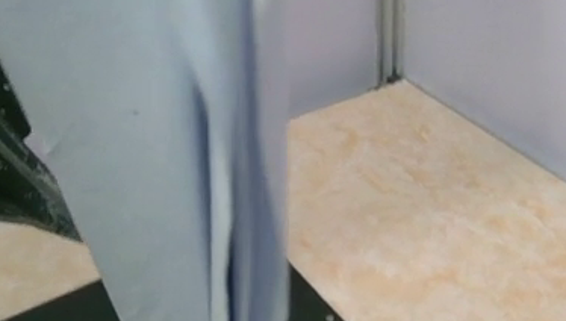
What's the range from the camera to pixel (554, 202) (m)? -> approx. 0.751 m
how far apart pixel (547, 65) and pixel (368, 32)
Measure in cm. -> approx. 31.8 cm
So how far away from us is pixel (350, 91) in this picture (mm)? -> approx. 1074 mm
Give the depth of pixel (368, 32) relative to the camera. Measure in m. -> approx. 1.036 m
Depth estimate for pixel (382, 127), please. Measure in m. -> approx. 0.910 m
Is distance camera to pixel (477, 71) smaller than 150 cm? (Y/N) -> Y
